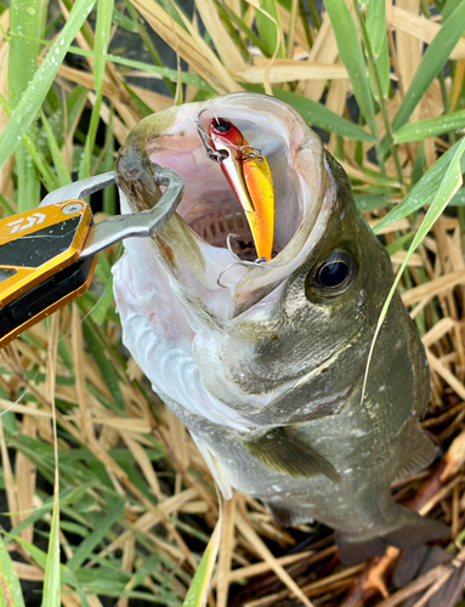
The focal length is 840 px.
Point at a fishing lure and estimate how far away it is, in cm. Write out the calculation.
Location: (247, 181)
Edge pixels: (215, 115), (270, 259)
Apparent size = √((270 - 215)² + (259 - 115)²) = 154 px
Physical size ≈ 6.3 cm
Depth = focal length · physical size / apparent size = 840 · 6.3 / 154 = 34.4 cm
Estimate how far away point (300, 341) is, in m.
0.361
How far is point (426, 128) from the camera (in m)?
0.416
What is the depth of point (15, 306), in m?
0.304
